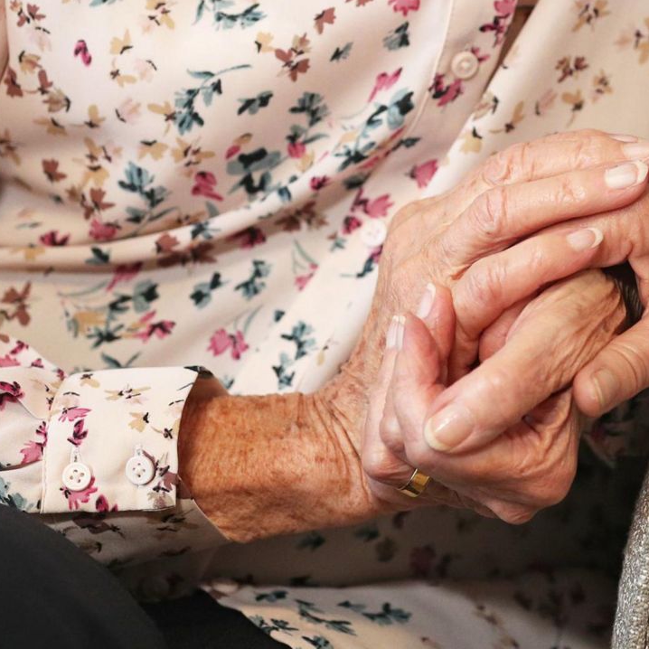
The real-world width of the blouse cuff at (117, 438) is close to 8.0 centimeters.
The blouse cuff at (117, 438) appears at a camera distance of 80.9 centimeters.
